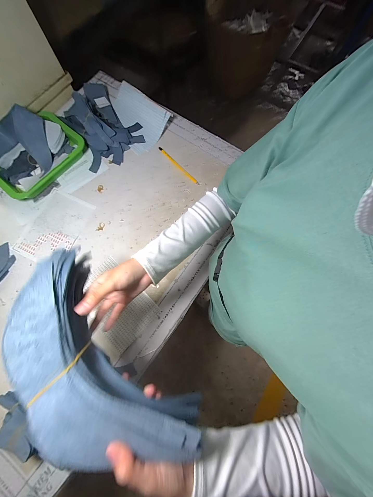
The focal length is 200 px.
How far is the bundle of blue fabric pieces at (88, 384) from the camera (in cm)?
24.7
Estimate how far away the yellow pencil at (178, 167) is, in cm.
60.6
